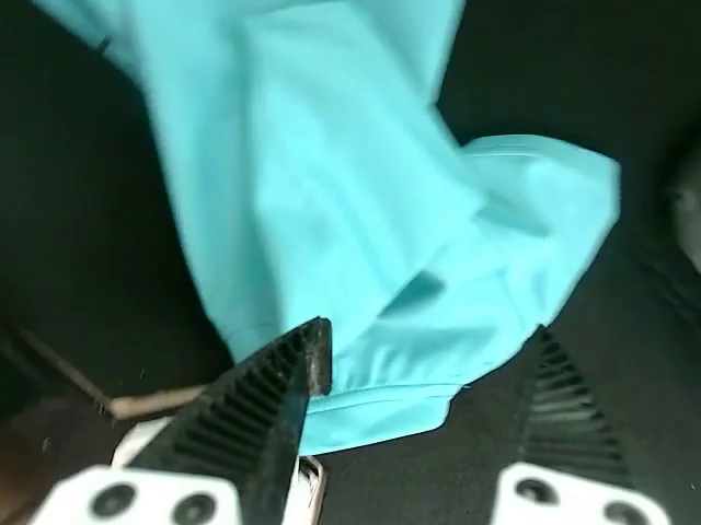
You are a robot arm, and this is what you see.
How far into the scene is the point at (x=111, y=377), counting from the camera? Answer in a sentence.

The point at (x=111, y=377) has a depth from the camera of 10.2 inches.

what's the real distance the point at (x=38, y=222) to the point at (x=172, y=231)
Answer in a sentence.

The 3D distance between the point at (x=38, y=222) and the point at (x=172, y=231) comes to 2.5 inches.

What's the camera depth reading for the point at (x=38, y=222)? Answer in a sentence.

In this image, the depth of the point at (x=38, y=222) is roughly 9.6 inches.

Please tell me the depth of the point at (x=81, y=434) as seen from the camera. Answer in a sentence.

From the viewpoint of this photo, the point at (x=81, y=434) is 10.2 inches away.

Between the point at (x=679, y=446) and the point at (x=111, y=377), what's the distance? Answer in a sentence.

The estimated distance from the point at (x=111, y=377) to the point at (x=679, y=446) is 12.8 inches.

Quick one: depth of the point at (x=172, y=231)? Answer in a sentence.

As far as I can tell, the point at (x=172, y=231) is 9.9 inches from the camera.

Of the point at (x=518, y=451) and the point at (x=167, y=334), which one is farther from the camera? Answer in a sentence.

Depth comparison of the point at (x=167, y=334) and the point at (x=518, y=451): the farther is the point at (x=167, y=334).

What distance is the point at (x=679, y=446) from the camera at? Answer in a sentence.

The point at (x=679, y=446) has a depth from the camera of 11.6 inches.

